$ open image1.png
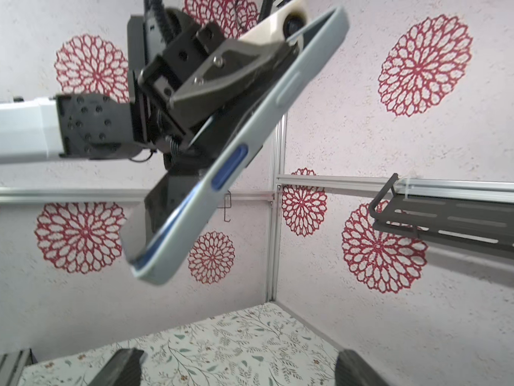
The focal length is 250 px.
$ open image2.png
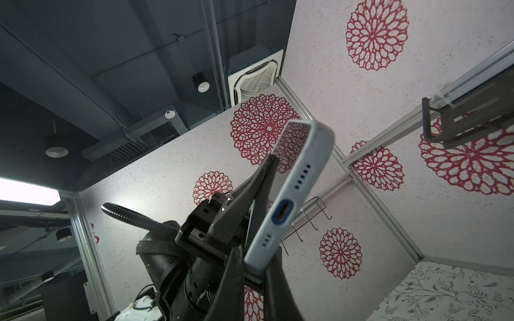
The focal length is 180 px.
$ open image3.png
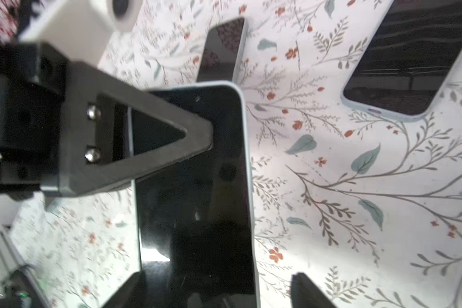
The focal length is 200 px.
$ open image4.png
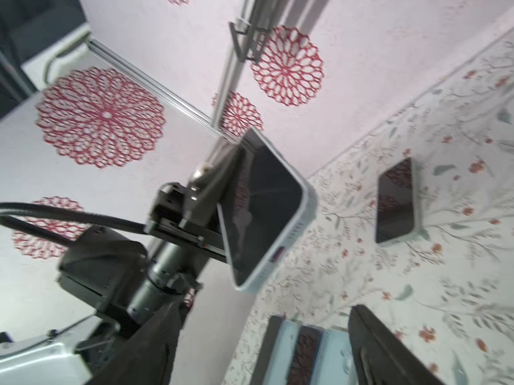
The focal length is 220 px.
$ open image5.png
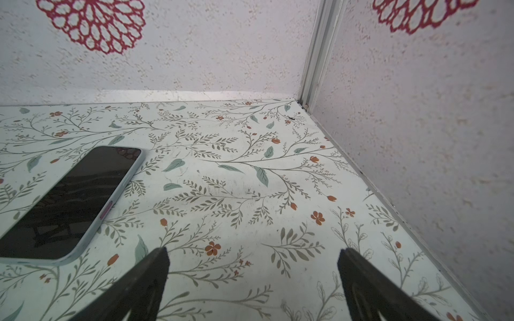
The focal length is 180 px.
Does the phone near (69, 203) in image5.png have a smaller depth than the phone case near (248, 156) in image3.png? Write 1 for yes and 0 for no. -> 0
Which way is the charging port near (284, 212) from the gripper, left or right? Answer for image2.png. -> right
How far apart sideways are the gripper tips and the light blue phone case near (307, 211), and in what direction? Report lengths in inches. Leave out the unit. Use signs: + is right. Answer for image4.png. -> 0.9
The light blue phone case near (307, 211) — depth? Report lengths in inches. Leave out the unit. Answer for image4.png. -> 4.4
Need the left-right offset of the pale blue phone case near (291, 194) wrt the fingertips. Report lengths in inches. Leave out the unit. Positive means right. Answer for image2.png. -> 0.6
